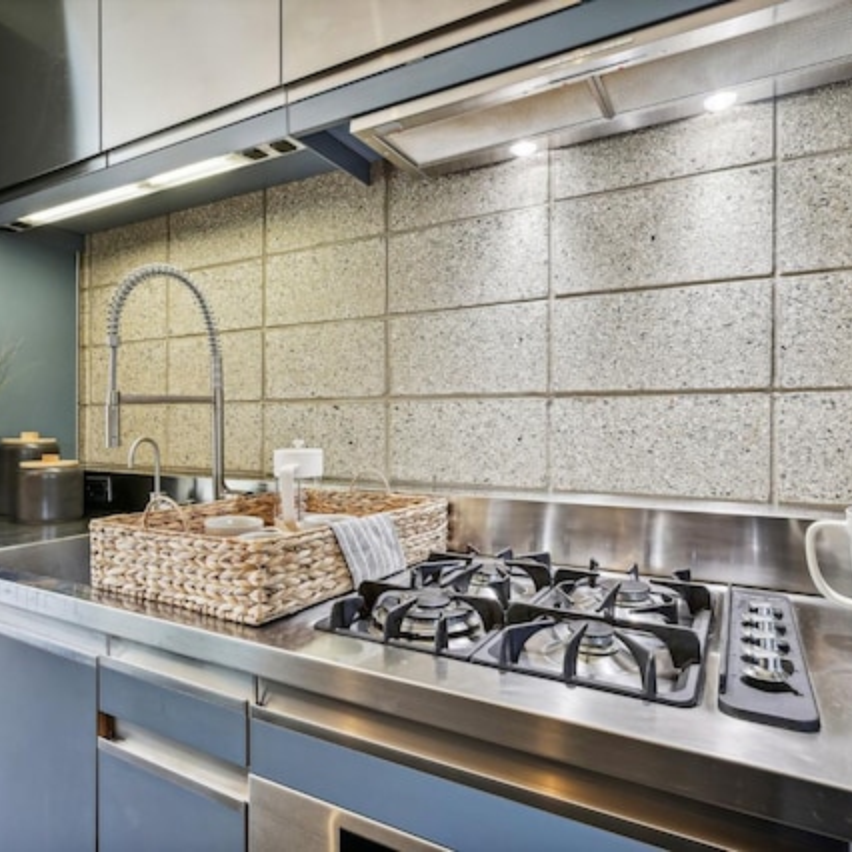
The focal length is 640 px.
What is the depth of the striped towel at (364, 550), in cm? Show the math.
Opposite edges: (356, 517), (377, 580)
Physical span: about 10.5 cm
Span in the image = sqrt((377 - 356)^2 + (580 - 517)^2) = 66 px
Distance = focal length * physical span / span in the image = 640 * 10.5 / 66 = 101.8 cm
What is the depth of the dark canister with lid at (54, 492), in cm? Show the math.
Opposite edges: (48, 453), (48, 524)
Physical span: about 18.4 cm
Span in the image = 524 - 453 = 71 px
Distance = focal length * physical span / span in the image = 640 * 18.4 / 71 = 165.9 cm
